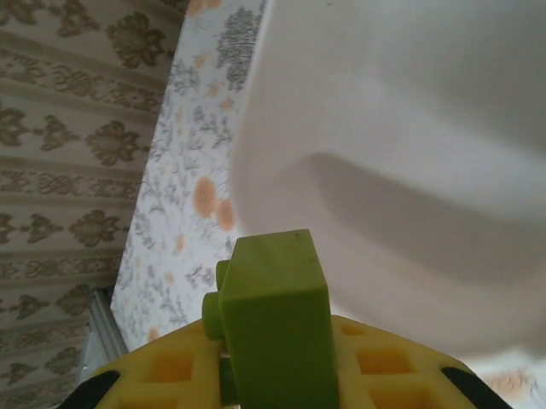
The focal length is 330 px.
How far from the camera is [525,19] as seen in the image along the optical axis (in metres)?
0.144

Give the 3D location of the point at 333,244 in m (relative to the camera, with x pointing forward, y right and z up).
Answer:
(0.217, 0.037, -0.026)

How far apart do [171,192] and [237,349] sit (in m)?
0.339

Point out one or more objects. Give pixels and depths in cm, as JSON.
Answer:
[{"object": "held green brick", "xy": [273, 328], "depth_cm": 5.9}]

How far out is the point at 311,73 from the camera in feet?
0.659

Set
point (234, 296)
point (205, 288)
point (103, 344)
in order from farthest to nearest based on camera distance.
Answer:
point (103, 344), point (205, 288), point (234, 296)

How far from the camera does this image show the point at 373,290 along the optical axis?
19.5 centimetres

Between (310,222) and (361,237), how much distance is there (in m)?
0.039

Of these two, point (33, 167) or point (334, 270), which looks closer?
point (334, 270)

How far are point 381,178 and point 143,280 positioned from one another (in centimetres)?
34.8

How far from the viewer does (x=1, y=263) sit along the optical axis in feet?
1.493

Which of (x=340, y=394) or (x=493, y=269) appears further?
(x=493, y=269)

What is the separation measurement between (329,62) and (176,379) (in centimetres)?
19.0

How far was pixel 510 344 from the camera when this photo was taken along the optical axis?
147 millimetres

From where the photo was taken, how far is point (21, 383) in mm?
566

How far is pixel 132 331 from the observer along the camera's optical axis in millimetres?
446

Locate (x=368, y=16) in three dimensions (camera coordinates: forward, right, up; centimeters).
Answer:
(20.0, 5.6, 11.4)

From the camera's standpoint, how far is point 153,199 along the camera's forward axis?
0.411 metres
